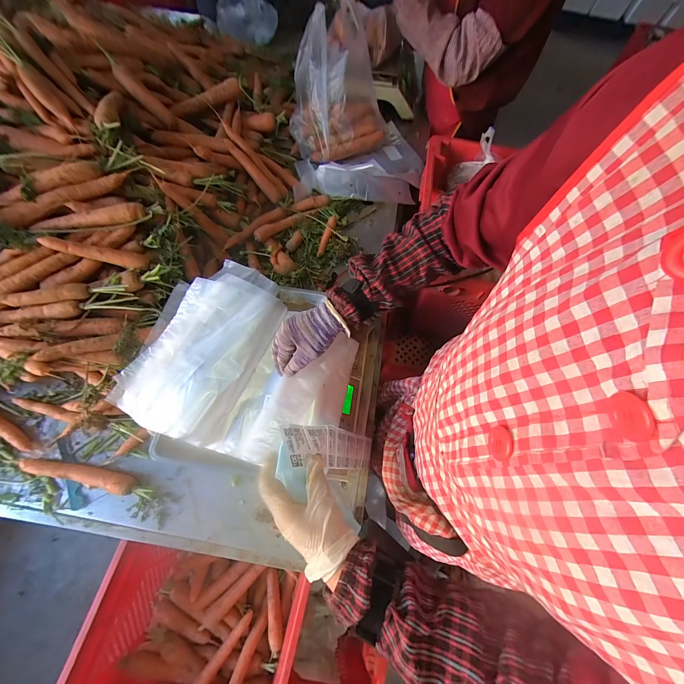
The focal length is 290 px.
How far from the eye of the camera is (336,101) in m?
0.744

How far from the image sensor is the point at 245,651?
2.276ft

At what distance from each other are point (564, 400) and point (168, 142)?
97.4 cm

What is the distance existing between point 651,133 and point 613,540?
230 mm

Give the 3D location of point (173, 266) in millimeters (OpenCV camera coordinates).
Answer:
(-339, -153, 582)

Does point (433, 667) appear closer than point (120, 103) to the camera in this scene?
Yes

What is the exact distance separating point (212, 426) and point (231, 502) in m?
0.174

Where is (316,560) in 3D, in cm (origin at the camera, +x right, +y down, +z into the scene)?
(-2.6, 22.3, 29.4)

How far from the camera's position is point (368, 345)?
0.634 meters

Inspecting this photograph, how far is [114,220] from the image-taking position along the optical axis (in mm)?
553

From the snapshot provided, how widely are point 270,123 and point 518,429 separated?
37.75 inches

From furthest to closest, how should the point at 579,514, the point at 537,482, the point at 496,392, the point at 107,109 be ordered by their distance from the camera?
the point at 107,109
the point at 496,392
the point at 537,482
the point at 579,514

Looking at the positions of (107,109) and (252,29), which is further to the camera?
(252,29)

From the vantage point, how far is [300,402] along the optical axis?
454 millimetres

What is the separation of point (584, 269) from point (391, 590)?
0.328 m

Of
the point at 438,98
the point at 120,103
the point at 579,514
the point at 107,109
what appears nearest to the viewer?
the point at 579,514

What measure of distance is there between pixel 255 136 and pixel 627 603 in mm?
1052

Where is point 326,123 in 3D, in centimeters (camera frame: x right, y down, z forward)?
(-4.0, -58.0, 76.6)

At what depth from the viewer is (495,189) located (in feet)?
1.010

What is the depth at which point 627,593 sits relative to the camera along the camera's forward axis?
0.484 ft

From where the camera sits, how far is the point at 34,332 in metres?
0.505

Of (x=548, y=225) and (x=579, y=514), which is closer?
(x=579, y=514)

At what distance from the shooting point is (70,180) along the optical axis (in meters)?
0.561
